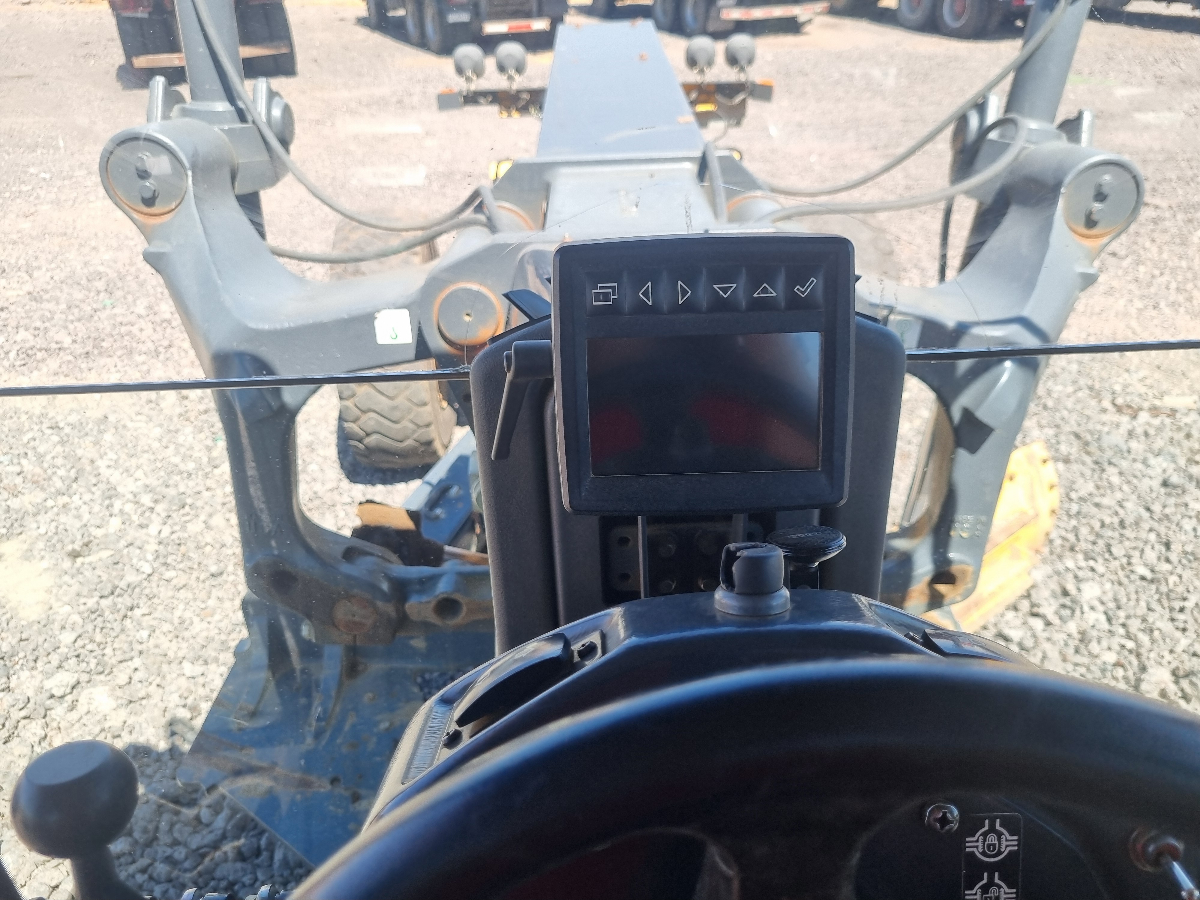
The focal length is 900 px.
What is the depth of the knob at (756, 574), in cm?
50.5
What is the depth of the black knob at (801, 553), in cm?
52.2
